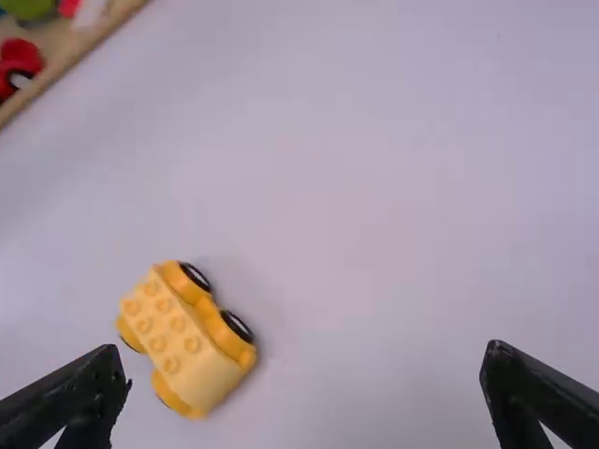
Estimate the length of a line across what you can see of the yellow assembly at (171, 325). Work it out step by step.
Actual size ≈ 8.6 cm
Opposite edges: (137, 285), (228, 391)
Size in pixels = √((228 − 137)² + (391 − 285)²) = 140 px
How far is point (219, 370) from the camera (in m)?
0.205
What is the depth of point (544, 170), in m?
0.232
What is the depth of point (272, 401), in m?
0.220
